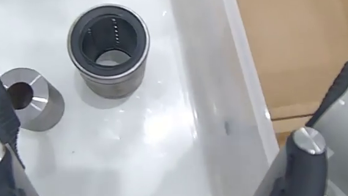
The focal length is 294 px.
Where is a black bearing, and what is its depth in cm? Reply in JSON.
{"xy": [110, 46], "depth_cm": 23.1}
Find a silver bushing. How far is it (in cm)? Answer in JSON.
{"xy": [33, 107], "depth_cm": 18.5}
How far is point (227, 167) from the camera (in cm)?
20.0
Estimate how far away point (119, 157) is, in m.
0.23
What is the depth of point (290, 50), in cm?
26.8
